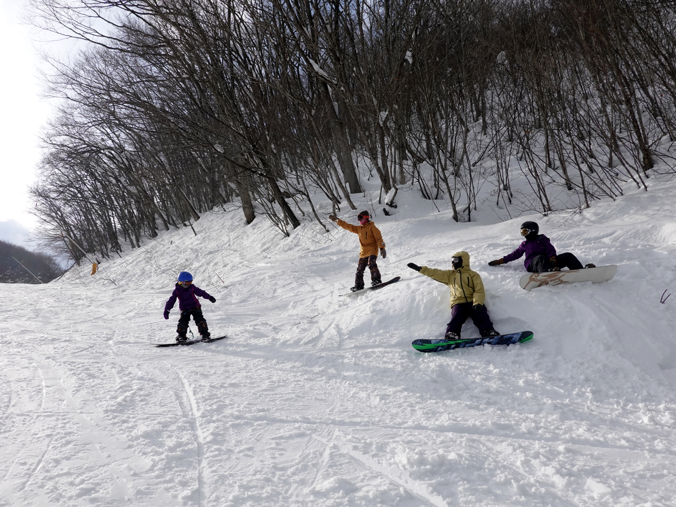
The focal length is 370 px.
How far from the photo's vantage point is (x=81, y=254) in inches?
1323

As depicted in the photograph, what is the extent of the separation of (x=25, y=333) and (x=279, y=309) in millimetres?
5204

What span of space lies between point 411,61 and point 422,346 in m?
9.53

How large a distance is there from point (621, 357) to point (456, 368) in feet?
5.50

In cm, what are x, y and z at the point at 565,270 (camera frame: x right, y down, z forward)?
(311, 23, 503)

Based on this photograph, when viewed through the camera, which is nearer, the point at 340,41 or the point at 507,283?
the point at 507,283

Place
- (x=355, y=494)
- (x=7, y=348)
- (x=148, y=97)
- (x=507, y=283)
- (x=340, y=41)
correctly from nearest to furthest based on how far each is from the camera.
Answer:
1. (x=355, y=494)
2. (x=507, y=283)
3. (x=7, y=348)
4. (x=340, y=41)
5. (x=148, y=97)

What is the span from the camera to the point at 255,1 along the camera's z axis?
1073 centimetres

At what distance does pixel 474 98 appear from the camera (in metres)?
15.1

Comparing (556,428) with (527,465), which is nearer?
(527,465)

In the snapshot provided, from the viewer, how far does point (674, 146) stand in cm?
924

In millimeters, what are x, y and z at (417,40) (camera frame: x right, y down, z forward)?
(2465, -6554, 11352)

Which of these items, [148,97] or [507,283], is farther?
[148,97]

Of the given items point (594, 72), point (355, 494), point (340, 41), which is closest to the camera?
point (355, 494)

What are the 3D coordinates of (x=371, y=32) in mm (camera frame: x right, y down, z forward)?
(1031, -6874, 11469)

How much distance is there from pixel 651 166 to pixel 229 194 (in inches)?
803

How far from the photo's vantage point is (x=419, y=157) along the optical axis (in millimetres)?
12242

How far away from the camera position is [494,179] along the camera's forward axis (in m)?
12.7

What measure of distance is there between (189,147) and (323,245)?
19.0ft

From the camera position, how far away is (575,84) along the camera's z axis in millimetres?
10539

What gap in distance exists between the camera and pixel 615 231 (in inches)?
266

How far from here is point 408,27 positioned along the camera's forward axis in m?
10.9

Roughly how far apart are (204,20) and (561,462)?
43.0ft
